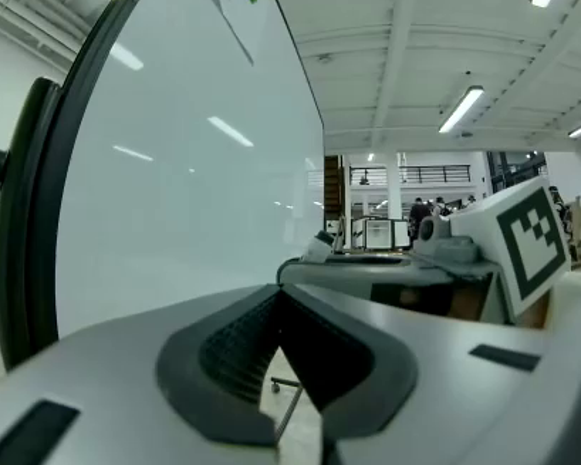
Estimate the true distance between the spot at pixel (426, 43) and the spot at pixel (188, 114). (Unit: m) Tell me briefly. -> roughly 2.28 m
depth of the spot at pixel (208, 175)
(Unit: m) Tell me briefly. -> Roughly 0.24 m.
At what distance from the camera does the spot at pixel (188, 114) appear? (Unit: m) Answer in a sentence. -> It's roughly 0.19 m from the lens.
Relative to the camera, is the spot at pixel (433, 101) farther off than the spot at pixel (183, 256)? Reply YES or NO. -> YES
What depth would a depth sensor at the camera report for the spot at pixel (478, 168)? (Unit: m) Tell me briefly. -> Close to 4.13 m.
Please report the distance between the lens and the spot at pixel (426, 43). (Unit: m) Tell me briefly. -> Estimated at 1.26 m.
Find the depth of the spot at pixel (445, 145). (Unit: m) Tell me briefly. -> Looks like 3.22 m.
